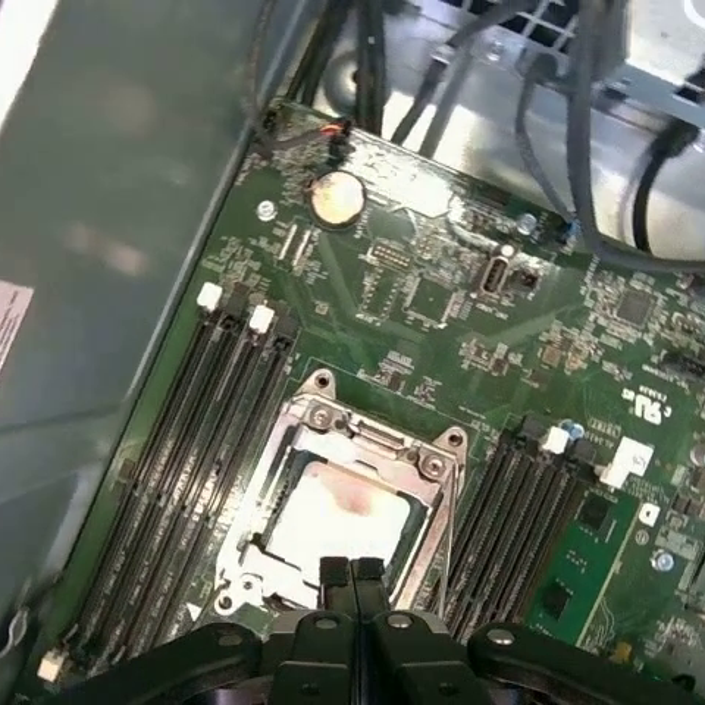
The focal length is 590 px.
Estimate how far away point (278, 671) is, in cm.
9.4
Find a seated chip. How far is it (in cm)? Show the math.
Location: (344, 485)
Endpoints: (250, 482), (433, 558)
Span in pixels = √((433 − 250)² + (558 − 482)²) = 198 px
Real span ≈ 7.6 cm
Distance from the camera = focal length × real span ÷ span in pixels = 590 × 7.6 ÷ 198 = 22.6 cm
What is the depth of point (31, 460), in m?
0.162
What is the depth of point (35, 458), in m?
0.164
